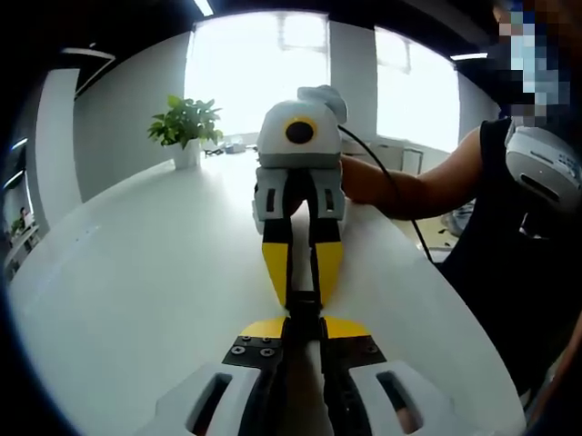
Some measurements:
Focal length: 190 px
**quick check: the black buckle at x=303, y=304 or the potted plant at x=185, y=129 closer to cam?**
black buckle

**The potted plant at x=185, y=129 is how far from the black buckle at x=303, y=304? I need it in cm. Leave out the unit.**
83.6

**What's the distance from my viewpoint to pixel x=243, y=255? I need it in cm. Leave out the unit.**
20.5

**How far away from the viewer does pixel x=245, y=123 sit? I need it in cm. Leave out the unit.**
198.8

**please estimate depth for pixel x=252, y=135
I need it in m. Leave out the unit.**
2.008

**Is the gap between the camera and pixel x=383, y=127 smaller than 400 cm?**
Yes

